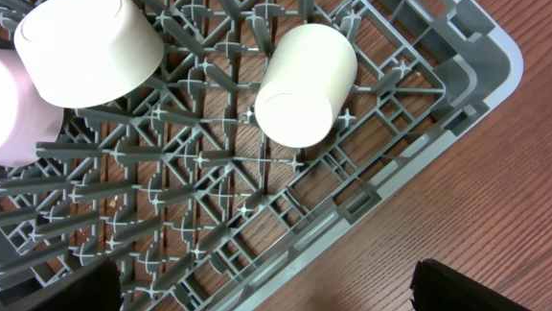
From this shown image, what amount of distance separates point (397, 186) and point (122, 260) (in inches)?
11.38

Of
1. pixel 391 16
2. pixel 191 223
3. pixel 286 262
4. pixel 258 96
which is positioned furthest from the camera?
pixel 191 223

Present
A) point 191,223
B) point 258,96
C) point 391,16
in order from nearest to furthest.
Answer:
point 258,96 → point 391,16 → point 191,223

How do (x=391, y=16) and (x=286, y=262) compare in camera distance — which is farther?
(x=391, y=16)

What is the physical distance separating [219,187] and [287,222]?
7.9cm

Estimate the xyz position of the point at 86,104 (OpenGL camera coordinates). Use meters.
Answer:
(-0.158, 0.043, -0.254)

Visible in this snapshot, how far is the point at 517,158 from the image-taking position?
31.1 cm

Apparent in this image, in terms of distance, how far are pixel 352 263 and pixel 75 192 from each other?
27.4 centimetres

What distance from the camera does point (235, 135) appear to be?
335 mm

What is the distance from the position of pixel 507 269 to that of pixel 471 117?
0.608 ft

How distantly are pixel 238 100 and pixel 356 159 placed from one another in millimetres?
139

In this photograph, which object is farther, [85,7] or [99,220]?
[99,220]

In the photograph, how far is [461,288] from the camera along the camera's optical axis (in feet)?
0.24

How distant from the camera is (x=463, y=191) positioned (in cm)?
31.7

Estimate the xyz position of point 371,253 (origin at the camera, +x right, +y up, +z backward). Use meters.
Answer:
(0.100, -0.103, -0.326)

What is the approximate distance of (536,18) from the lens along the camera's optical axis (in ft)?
1.01

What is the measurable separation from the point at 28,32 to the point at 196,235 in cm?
23.8

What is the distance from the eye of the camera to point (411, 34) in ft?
1.01

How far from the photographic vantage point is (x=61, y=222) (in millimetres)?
290

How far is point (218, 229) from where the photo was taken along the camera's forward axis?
0.971ft

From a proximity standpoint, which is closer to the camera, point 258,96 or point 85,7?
point 258,96

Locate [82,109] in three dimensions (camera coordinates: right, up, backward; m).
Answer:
(-0.164, 0.039, -0.258)

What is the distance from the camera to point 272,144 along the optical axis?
1.087 ft
